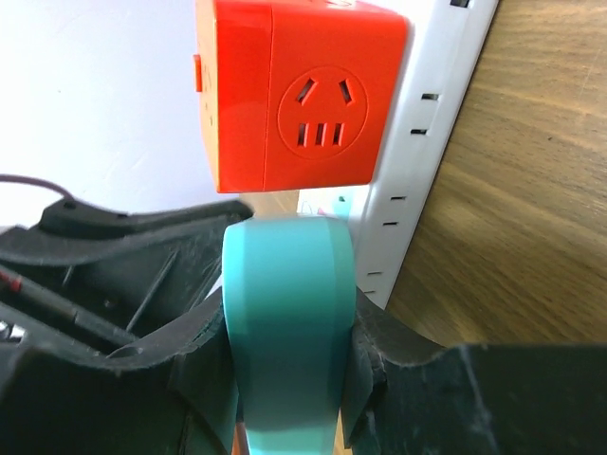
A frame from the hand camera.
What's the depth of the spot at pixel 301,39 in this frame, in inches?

4.3 inches

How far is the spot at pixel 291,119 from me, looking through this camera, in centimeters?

12.3 centimeters

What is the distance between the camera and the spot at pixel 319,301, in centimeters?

8.1 centimeters

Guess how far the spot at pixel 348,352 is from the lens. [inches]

3.6 inches

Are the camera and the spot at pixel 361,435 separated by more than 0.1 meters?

Nope

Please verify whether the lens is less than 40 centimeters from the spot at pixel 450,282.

Yep

